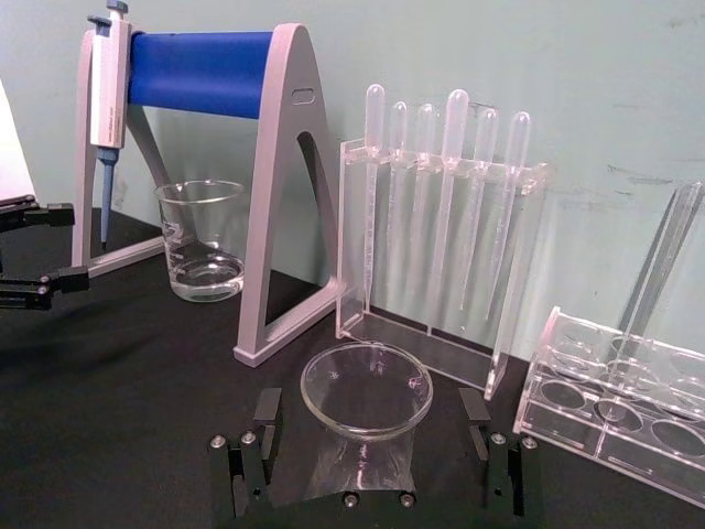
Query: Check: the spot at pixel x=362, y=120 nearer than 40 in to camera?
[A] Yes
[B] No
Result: [A]
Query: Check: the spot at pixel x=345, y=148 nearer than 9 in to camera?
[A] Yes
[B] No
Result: [B]
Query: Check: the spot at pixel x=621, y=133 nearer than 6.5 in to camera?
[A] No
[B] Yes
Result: [A]
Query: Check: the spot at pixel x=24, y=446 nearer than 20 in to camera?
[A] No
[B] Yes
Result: [B]
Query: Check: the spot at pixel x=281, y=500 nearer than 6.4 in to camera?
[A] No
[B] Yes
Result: [A]
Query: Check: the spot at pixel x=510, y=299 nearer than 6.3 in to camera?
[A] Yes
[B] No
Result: [B]
